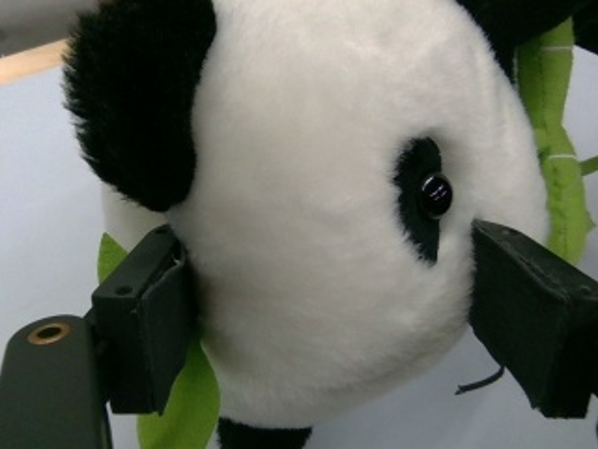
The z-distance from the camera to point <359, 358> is 10.1 centimeters.
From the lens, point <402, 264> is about 9.6 centimeters away.
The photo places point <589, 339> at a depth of 6.6 centimeters.
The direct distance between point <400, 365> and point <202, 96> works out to 6.9 centimeters.
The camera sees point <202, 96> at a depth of 7.2 centimeters.
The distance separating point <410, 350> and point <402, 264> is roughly 2.0 centimeters.
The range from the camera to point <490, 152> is 8.7 centimeters.
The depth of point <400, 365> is 8.9 centimeters.
